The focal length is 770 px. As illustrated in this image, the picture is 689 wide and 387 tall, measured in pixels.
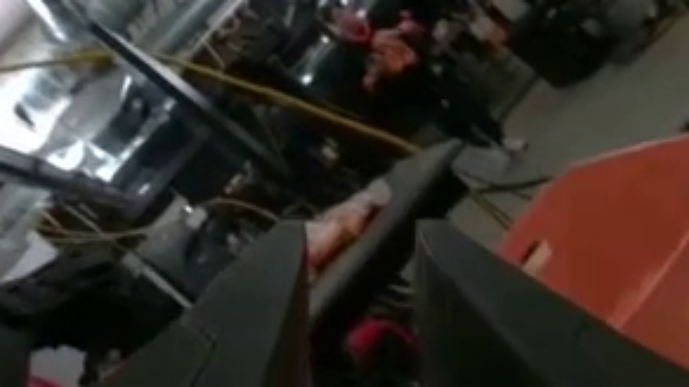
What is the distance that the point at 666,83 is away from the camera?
3.845 meters

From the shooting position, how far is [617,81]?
4.512m

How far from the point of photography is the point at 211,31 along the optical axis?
5.079m

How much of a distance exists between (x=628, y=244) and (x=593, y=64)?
448.4cm

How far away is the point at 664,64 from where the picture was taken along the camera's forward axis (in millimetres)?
4073

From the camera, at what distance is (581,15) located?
481.5 cm

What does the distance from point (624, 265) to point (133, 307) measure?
1.393 ft

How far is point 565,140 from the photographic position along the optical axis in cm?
449.1

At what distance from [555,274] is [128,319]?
37.7 centimetres

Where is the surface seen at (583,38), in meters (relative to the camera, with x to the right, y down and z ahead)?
(1.495, -0.976, 4.812)

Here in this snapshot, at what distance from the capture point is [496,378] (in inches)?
3.16

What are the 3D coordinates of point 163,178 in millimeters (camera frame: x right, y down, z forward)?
(-1162, -104, 4859)

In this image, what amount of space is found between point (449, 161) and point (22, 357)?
76.5 centimetres

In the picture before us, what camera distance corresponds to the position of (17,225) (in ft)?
14.819

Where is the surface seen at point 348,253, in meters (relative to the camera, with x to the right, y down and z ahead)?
(0.003, 0.090, 1.202)

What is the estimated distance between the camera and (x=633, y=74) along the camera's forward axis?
4391 mm
